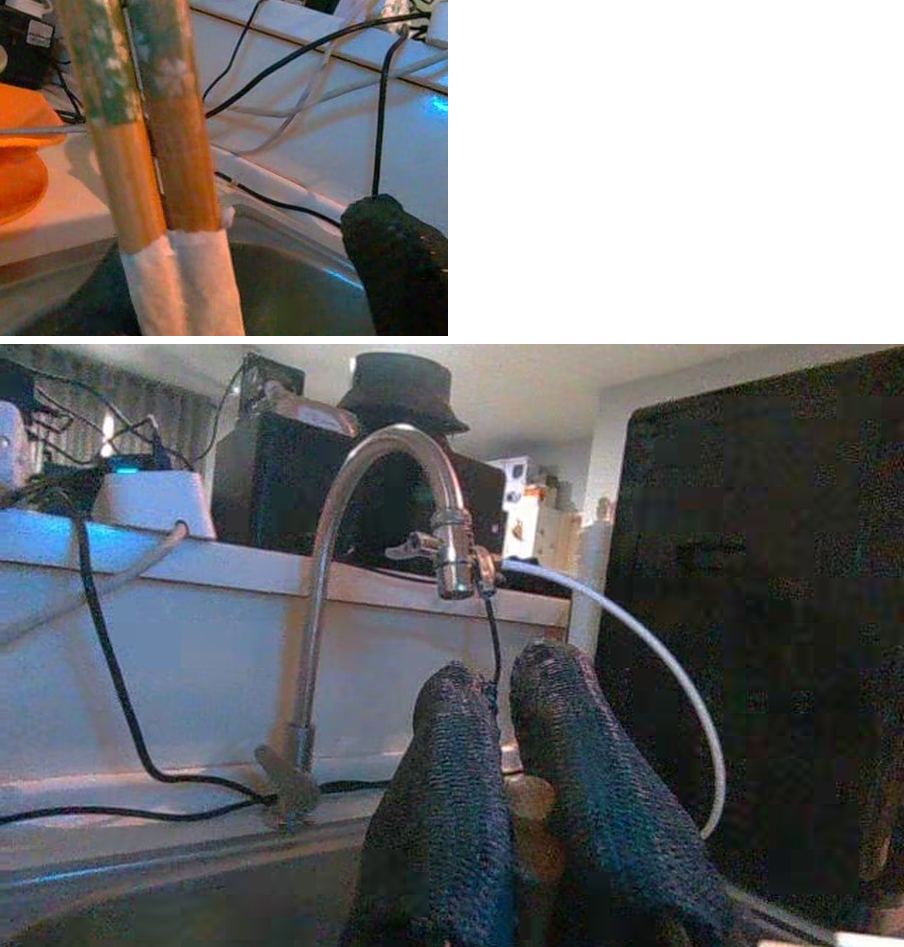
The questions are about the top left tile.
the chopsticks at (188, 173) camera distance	6.1 centimeters
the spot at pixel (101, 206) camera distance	35.3 centimeters
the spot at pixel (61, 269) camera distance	24.6 centimeters
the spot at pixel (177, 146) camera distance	6.1 centimeters
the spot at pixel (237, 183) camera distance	53.1 centimeters
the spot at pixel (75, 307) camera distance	6.4 centimeters
